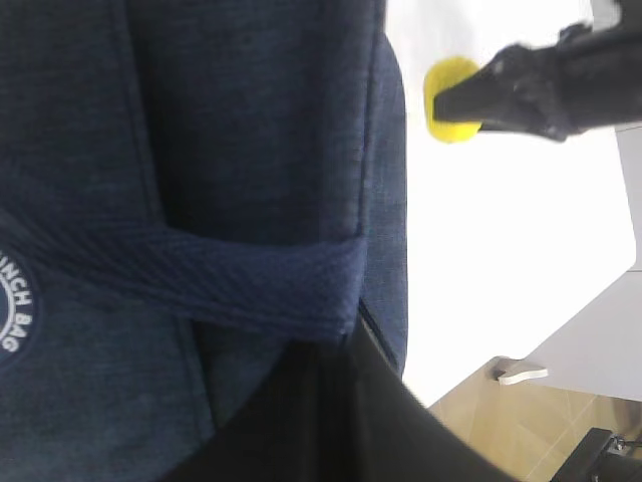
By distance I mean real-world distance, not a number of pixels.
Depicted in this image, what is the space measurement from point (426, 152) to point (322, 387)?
0.274 meters

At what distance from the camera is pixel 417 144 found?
337 millimetres

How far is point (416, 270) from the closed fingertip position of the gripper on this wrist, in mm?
213

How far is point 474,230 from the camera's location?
378mm

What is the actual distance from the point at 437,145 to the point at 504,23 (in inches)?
6.35

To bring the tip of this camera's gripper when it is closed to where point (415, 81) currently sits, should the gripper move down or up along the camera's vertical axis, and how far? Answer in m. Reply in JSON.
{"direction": "up", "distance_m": 0.133}

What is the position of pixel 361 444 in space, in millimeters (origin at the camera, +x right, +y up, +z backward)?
(6, -31, -69)

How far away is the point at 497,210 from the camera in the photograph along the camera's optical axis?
1.319 feet

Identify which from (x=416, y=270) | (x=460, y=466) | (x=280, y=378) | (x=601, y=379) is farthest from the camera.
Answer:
(x=601, y=379)

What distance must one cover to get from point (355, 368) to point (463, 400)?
1557 millimetres

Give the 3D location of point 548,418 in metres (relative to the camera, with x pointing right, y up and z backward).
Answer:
(0.832, -0.707, -1.824)

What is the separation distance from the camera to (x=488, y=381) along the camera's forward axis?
1.594 metres

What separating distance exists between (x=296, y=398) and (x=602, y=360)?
60.36 inches

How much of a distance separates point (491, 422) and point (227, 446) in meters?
1.719

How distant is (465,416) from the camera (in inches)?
59.08

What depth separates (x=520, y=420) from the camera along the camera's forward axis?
1695 millimetres

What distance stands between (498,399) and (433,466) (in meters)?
1.738

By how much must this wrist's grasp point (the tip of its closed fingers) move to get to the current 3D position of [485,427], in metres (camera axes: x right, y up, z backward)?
(0.512, -0.599, -1.442)

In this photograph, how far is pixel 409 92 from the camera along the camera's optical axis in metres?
0.334

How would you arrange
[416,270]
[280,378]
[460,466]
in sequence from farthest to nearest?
1. [416,270]
2. [280,378]
3. [460,466]

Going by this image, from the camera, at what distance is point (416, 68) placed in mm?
341

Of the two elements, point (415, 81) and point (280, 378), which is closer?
point (280, 378)

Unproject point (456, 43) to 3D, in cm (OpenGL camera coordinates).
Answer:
(10.4, 13.8, -37.9)

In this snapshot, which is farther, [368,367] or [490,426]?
[490,426]

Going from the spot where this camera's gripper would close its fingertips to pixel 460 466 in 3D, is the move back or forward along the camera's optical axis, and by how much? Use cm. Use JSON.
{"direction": "back", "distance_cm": 5.7}

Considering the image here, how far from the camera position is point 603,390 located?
4.627 ft
